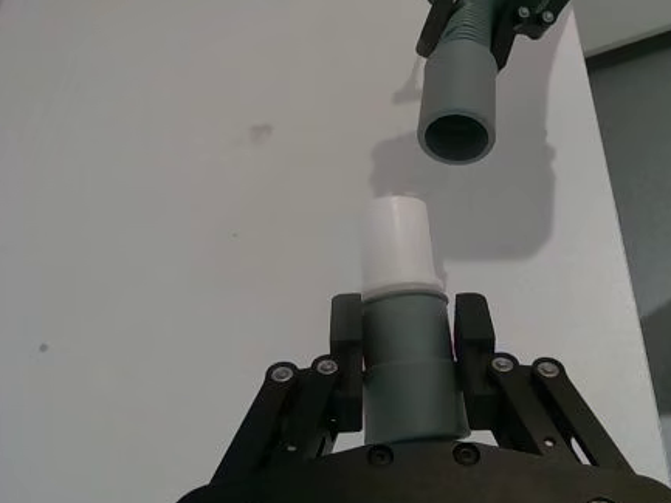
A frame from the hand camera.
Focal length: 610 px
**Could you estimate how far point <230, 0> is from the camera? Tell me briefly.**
From where the picture was taken, point <230, 0> is about 21.1 inches away.

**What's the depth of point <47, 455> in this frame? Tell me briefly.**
Point <47, 455> lies at roughly 13.3 inches from the camera.

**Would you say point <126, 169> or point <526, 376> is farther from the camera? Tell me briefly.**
Comparing point <126, 169> with point <526, 376>, the object at greater depth is point <126, 169>.

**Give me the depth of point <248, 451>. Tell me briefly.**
In this image, the depth of point <248, 451> is roughly 5.4 inches.

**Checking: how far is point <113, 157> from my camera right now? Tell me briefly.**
The range from the camera to point <113, 157> is 18.8 inches.

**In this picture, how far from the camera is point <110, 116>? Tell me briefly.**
The range from the camera to point <110, 116> is 20.0 inches.

